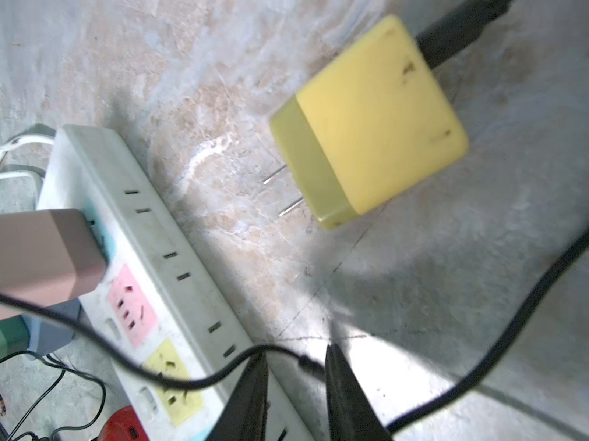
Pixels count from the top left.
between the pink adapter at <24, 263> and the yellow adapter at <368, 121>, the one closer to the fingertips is the yellow adapter.
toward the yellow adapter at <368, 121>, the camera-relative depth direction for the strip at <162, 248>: closer
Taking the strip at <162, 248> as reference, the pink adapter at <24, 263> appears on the left side in the photo.
